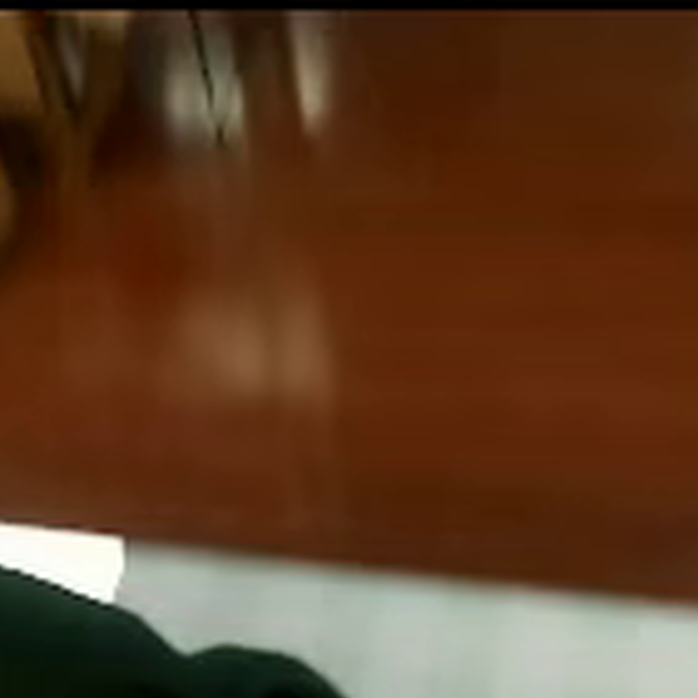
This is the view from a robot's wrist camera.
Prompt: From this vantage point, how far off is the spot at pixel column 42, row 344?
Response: Approximately 179.9 centimetres.

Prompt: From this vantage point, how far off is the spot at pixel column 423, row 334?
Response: Approximately 171.0 centimetres.

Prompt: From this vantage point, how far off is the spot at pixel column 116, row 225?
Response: Approximately 198.1 centimetres.

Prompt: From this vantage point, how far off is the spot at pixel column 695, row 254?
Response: Approximately 175.2 centimetres.

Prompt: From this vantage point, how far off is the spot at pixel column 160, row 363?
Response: Approximately 173.5 centimetres.

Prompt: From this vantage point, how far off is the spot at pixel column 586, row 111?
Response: Approximately 203.7 centimetres.

